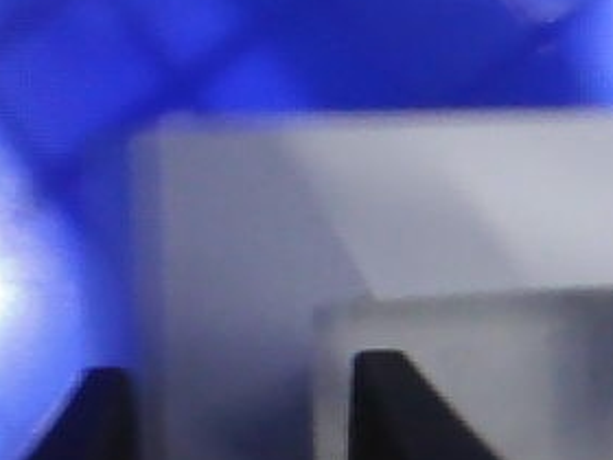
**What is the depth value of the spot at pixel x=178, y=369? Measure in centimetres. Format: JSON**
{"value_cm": 12.8}

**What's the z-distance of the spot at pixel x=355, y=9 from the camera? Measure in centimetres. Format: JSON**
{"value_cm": 20.7}

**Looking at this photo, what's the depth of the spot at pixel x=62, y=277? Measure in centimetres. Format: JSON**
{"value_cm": 20.0}

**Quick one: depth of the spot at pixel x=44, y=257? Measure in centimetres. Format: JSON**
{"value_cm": 19.9}

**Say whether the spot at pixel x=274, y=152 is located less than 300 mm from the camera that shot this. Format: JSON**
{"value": true}

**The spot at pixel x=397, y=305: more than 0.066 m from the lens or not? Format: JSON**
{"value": true}

